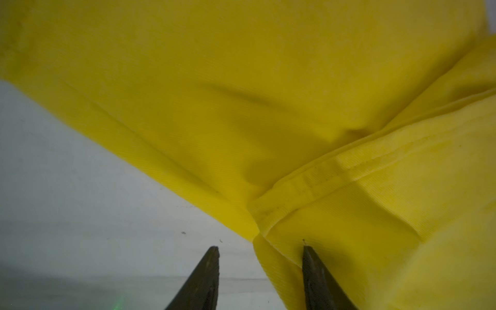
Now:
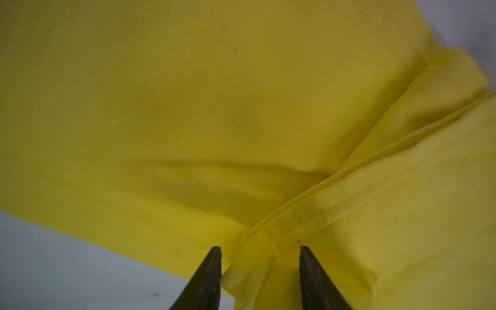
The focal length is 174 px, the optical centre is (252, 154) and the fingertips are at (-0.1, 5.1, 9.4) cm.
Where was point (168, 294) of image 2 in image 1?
[195, 234]
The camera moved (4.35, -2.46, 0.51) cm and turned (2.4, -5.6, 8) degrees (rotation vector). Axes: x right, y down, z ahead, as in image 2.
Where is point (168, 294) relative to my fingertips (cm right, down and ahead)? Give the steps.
Same point in image 1: (195, 234)
Lens distortion: small
With the camera's turn undone = (195, 234) rotated by (-2.4, 5.6, -8) degrees = (224, 247)
Shift in x = 224 - 168 = 56 px
Pixels from centre = 224 - 252 = -28 px
Depth = (focal length * move right - pixels from centre * move ahead) / shift = (174 * 4.35 - (-28) * 0.51) / 56 = (756.9 - (-14.28)) / 56 = 771.18 / 56 = 13.8 cm
Right of the camera: about -6.7 cm
Down from the camera: about 10.4 cm
From the fingertips = (right, down, depth) - fingertips = (-6.7, 10.4, 13.8) - (-0.1, 5.1, 9.4) = (-6.6, 5.3, 4.4) cm
Between the fingers? no
